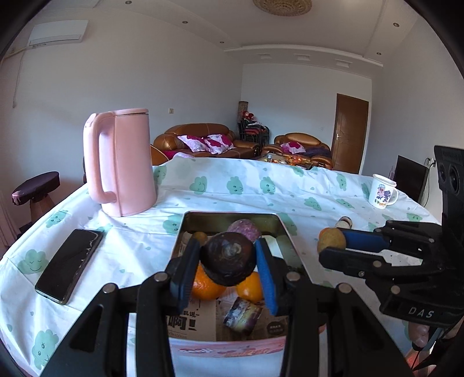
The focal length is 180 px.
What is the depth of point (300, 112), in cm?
379.9
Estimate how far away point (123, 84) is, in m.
1.739
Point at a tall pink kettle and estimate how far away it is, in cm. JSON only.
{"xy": [116, 138], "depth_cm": 26.5}
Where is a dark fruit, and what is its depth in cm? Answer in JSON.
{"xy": [228, 257], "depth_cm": 10.7}
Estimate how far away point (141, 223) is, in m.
0.303
